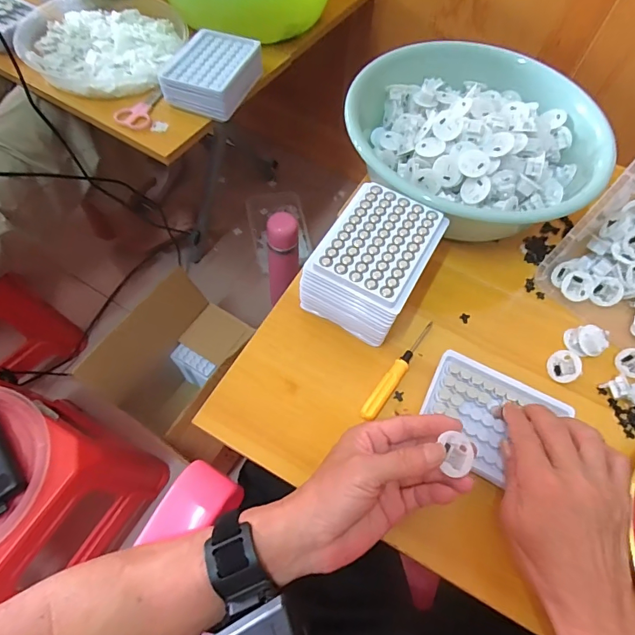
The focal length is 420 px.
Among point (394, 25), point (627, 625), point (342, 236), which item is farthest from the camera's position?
point (394, 25)

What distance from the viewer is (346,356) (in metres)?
0.436

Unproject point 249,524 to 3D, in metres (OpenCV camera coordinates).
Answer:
(-0.049, 0.151, 0.307)

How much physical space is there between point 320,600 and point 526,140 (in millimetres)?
509

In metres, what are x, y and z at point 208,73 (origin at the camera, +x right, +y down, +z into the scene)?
(-0.141, -0.316, 0.546)

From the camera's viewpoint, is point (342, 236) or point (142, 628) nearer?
point (142, 628)

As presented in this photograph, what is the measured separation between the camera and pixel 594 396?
0.422m

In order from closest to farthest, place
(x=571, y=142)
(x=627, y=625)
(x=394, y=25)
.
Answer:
(x=627, y=625), (x=571, y=142), (x=394, y=25)

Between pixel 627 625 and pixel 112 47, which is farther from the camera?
pixel 112 47

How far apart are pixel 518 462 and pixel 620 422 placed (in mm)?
161

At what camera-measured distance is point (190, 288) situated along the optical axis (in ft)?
2.563

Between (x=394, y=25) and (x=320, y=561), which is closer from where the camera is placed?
(x=320, y=561)

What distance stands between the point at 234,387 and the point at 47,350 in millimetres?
626

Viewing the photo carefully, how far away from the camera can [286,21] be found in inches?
24.35

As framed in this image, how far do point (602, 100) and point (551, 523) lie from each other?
731mm

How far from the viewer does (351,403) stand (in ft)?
1.333

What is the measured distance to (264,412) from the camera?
0.405m

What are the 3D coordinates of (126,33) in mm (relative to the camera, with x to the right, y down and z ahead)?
(-264, -393, 583)

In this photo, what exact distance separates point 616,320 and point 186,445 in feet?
1.978

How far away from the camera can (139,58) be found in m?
0.575

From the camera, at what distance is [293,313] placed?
0.460 metres

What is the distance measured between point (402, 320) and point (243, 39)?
1.459ft

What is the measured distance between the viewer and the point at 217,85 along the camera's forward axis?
0.533m
